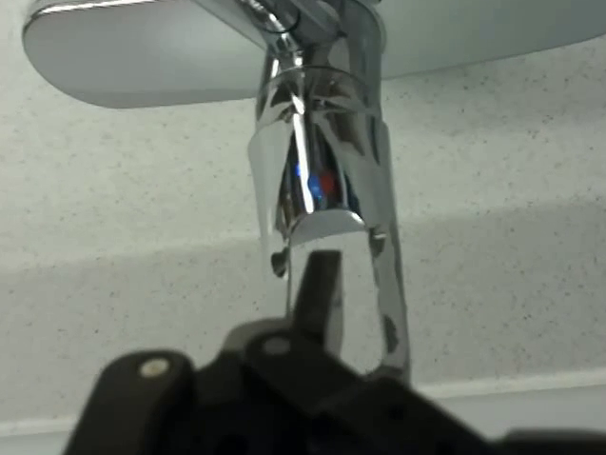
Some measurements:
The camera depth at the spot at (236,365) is 0.119 metres.
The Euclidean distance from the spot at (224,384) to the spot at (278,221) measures 0.099 metres.
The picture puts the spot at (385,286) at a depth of 0.189 metres.
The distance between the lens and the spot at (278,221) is 0.212 metres.
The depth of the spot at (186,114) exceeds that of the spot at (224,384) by 0.219 metres.
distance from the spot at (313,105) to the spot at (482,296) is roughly 0.163 metres
